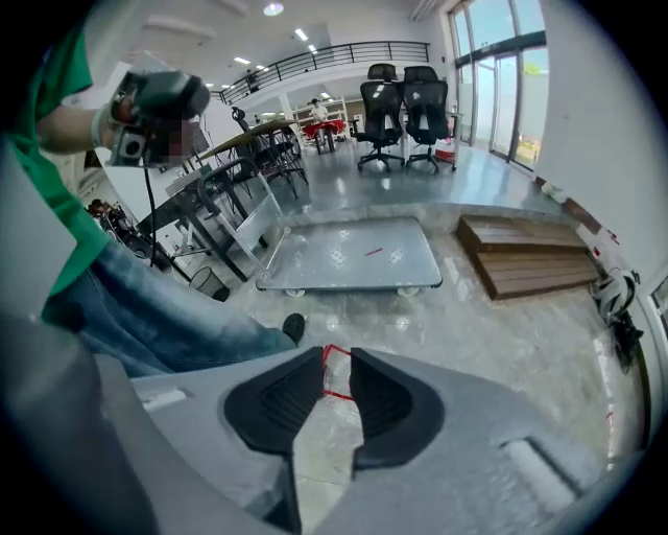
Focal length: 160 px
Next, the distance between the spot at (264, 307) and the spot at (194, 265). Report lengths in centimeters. 148.6 centimeters
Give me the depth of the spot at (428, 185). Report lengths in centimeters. 125.6 centimeters
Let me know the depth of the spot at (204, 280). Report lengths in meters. 1.095 meters
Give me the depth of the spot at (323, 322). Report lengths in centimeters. 90.4 centimeters
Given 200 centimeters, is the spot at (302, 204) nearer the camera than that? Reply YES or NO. YES
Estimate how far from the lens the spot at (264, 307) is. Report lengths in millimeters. 1047 millimeters
